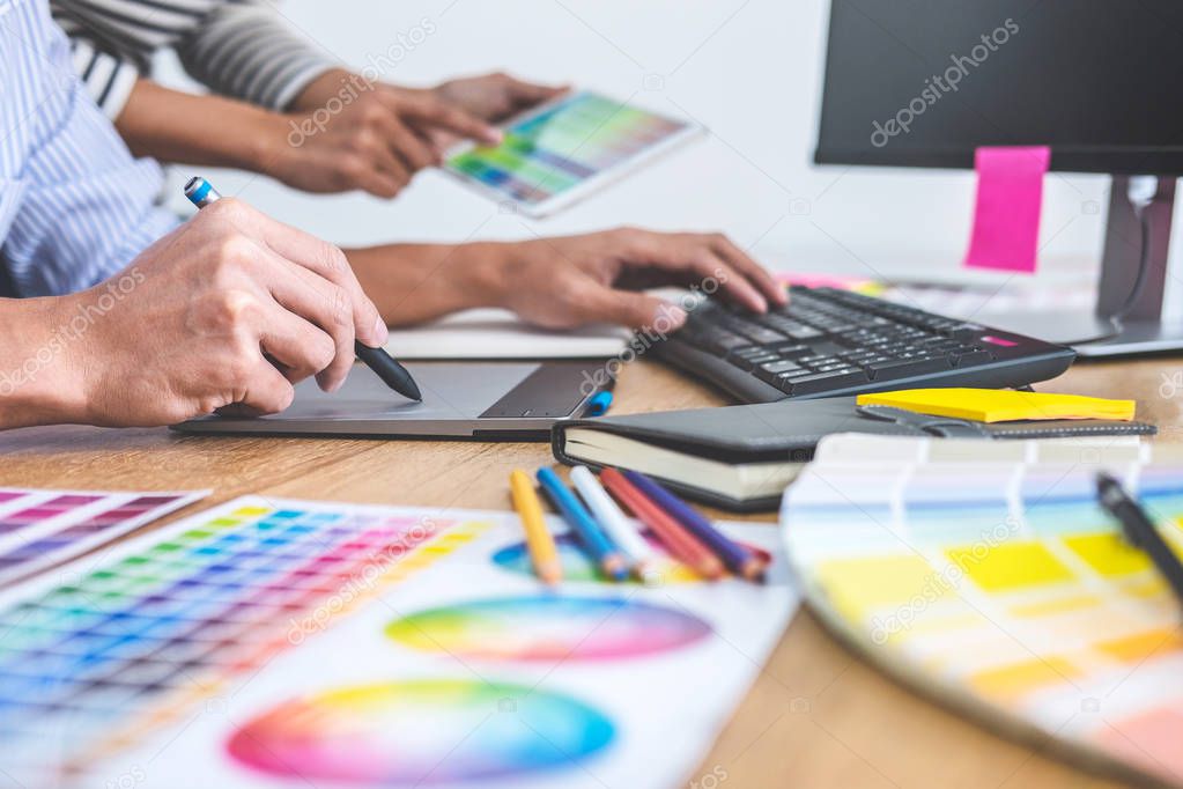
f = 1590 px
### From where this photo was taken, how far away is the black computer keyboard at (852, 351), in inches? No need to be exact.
30 in

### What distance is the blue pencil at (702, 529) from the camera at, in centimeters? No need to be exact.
55 cm

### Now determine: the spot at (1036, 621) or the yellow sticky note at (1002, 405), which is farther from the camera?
the yellow sticky note at (1002, 405)

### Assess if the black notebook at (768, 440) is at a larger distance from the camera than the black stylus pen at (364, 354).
no

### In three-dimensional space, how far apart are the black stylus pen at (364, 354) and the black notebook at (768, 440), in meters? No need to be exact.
0.24 m

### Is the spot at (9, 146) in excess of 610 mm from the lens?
yes

